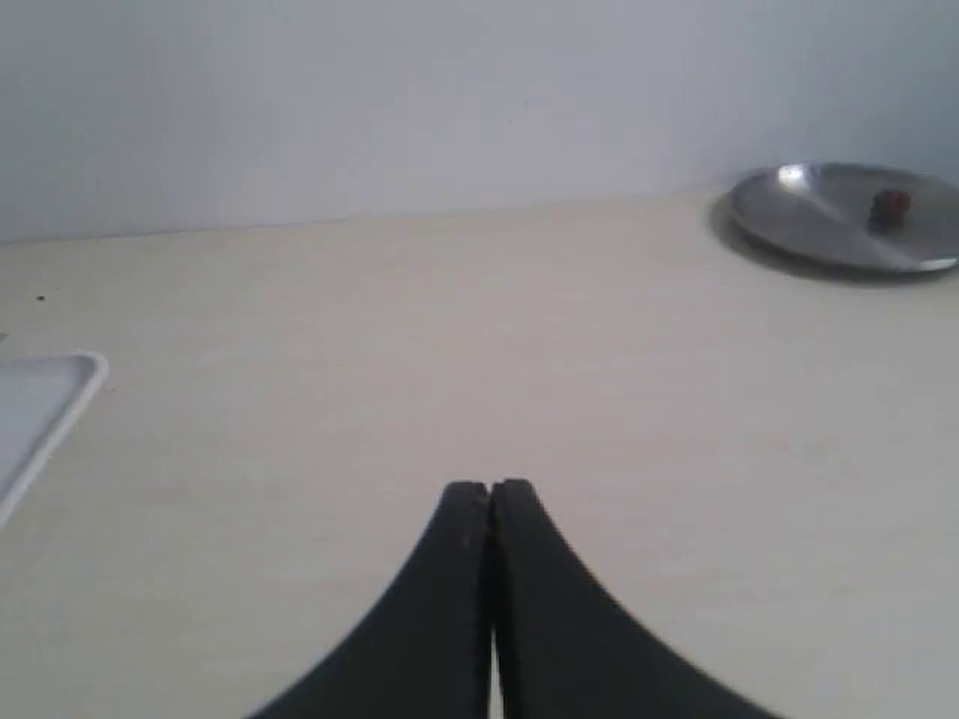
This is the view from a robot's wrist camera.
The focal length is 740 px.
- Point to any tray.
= (x=45, y=405)
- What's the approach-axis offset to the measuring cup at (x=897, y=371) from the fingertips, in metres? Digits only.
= Measuring cup not visible
